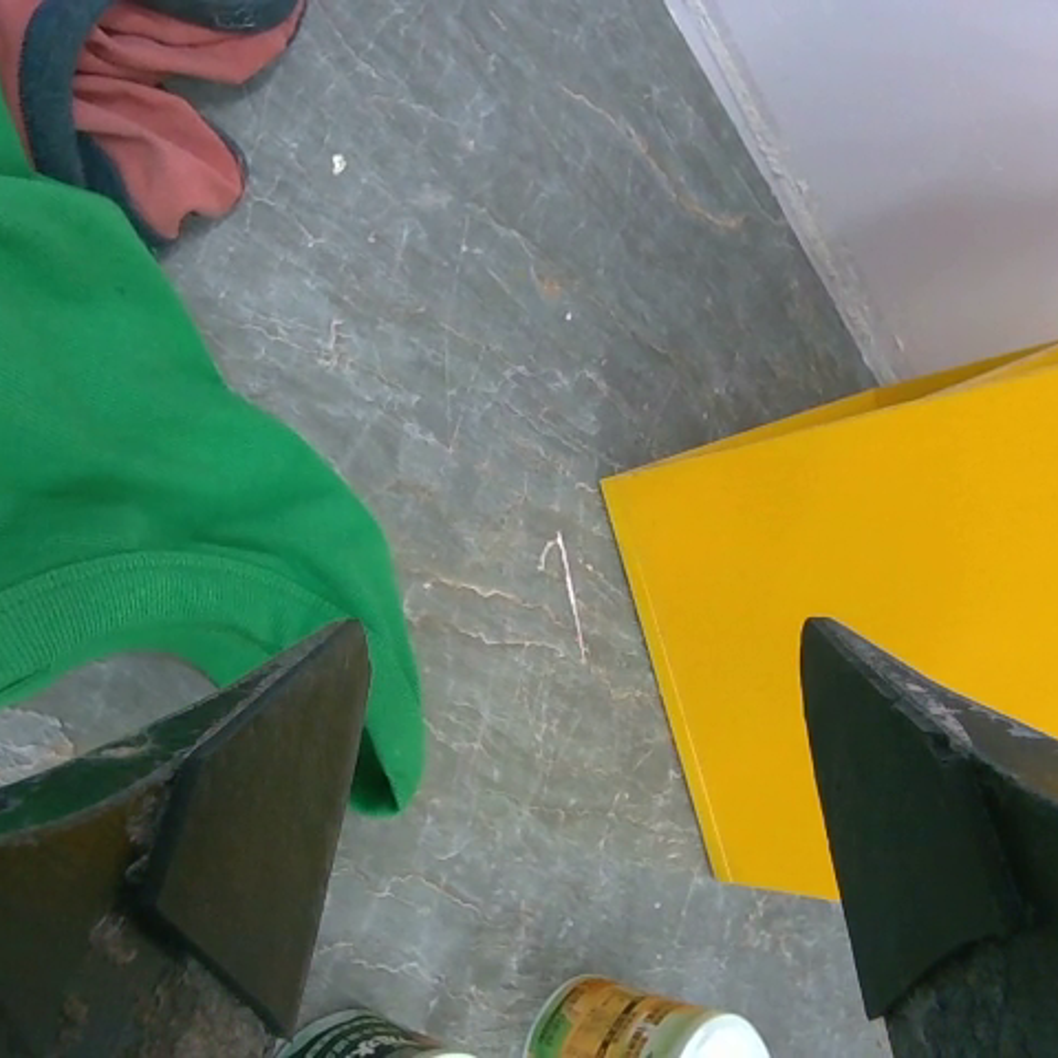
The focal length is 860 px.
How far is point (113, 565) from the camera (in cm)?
24.4
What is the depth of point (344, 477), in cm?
36.4
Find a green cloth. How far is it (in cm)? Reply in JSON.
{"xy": [87, 501], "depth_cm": 25.7}
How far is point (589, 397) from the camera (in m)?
0.48
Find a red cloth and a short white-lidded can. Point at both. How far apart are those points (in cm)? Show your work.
Red cloth: pixel (175, 164), depth ≈ 29.6 cm
Short white-lidded can: pixel (591, 1019), depth ≈ 37.6 cm
Gap in the image plane ≈ 37.2 cm
Depth gap = 37.6 - 29.6 = 8.0 cm
Distance = √(gap in the image plane² + depth gap²) = √(37.2² + 8.0²) = 38.1 cm
